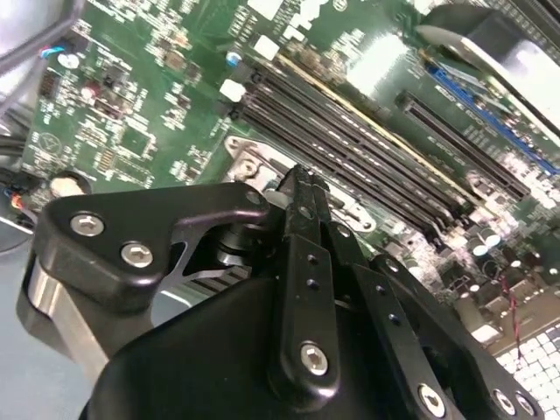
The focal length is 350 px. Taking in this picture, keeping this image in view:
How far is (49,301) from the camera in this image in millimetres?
71

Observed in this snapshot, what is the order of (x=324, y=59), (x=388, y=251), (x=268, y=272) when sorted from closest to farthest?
(x=268, y=272) → (x=324, y=59) → (x=388, y=251)

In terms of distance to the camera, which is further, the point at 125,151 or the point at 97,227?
the point at 125,151

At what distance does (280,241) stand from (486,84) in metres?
0.076

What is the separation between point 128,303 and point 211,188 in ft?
0.147

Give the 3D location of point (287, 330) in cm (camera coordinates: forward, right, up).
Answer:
(6.6, 0.2, -2.3)

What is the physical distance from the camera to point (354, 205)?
204 mm

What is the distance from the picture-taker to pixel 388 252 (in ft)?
0.720

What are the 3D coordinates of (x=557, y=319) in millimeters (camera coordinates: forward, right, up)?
(202, 165, -66)

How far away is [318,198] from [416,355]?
0.250 feet

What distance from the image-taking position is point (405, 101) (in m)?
0.166

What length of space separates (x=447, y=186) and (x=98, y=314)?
185 millimetres

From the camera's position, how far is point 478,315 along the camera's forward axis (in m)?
0.226

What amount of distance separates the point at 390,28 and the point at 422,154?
6.5 cm

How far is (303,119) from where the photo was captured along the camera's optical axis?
17.5 cm

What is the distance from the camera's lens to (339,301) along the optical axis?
0.094 metres

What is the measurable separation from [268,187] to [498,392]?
138 millimetres

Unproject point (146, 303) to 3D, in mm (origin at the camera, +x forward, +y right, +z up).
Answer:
(70, -27, -19)

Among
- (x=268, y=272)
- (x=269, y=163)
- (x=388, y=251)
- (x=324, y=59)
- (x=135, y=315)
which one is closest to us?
(x=135, y=315)

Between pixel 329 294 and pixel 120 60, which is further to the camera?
pixel 120 60

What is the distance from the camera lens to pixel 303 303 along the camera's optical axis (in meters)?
0.075

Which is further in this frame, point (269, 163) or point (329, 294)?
point (269, 163)

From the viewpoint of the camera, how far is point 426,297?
10.7 centimetres
